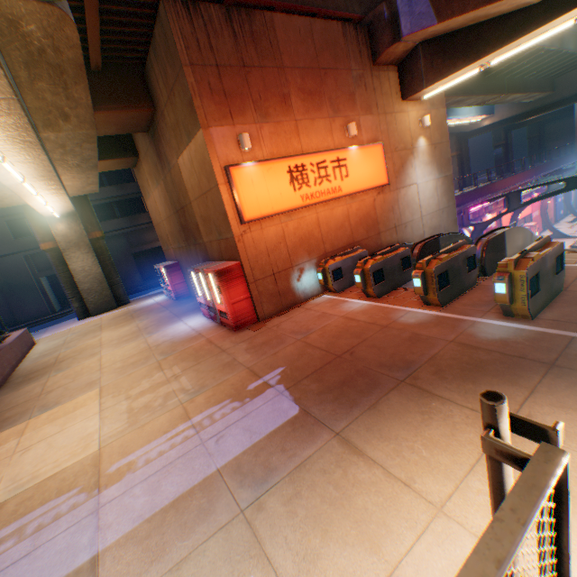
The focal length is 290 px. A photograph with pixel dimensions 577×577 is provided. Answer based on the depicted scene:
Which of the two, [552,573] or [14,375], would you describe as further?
[14,375]

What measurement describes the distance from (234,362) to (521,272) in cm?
617

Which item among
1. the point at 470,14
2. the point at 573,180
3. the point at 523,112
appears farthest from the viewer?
the point at 523,112

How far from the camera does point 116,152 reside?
14320 mm

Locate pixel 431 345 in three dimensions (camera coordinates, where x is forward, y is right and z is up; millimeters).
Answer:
(5543, 2746, -1100)

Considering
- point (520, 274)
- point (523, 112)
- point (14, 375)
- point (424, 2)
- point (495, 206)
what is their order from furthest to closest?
1. point (523, 112)
2. point (495, 206)
3. point (14, 375)
4. point (424, 2)
5. point (520, 274)

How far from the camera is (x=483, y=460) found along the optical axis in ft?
10.4

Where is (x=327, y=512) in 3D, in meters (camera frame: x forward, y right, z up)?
(3.07, 0.42, -2.38)

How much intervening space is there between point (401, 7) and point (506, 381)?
39.3ft

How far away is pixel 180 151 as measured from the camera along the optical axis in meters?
9.79

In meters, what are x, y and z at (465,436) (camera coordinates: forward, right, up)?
(3.51, 2.15, -1.80)

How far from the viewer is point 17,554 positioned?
140 inches

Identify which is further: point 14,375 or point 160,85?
point 14,375

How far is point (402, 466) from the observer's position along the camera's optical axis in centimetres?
335

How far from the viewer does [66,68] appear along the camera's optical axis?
6535 mm

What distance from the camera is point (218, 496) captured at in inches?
142

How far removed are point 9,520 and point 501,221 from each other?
33.8m

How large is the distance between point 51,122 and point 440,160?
15057 millimetres

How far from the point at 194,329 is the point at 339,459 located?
782 cm

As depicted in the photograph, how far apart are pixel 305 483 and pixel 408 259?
7.64m

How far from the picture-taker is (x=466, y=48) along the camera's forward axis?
9711 mm

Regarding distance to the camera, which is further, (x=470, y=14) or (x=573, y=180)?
(x=573, y=180)

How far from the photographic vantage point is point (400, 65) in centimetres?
1157
